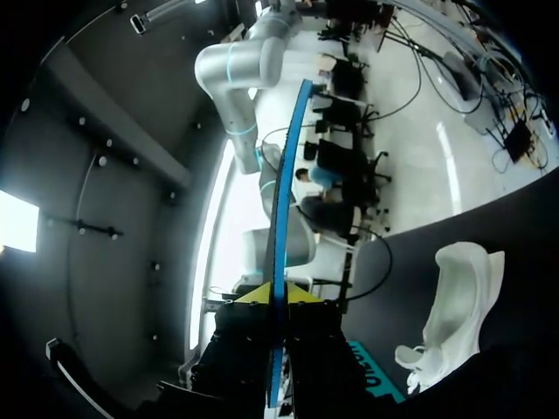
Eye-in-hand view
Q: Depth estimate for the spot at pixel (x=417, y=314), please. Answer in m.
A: 0.28 m, roughly.
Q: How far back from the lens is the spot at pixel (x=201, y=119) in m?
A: It's roughly 3.30 m from the lens.
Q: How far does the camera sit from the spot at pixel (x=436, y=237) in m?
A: Somewhere near 0.28 m.
